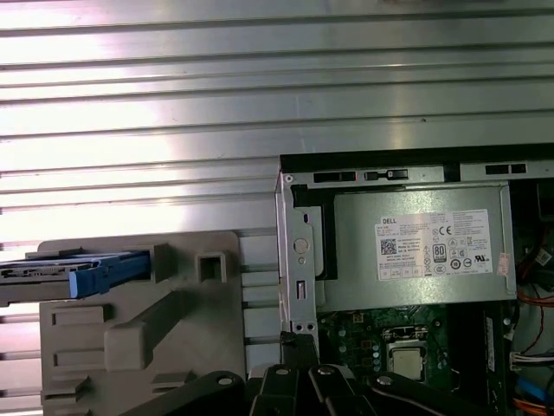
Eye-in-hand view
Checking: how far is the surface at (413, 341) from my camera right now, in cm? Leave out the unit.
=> 35.8
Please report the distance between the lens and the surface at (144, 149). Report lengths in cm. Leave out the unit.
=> 38.2
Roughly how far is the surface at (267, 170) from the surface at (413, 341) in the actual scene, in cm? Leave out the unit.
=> 24.1
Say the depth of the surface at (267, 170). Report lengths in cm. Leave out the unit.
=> 38.4
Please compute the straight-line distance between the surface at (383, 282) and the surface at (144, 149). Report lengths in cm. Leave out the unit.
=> 29.3
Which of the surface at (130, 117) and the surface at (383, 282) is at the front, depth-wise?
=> surface at (383, 282)
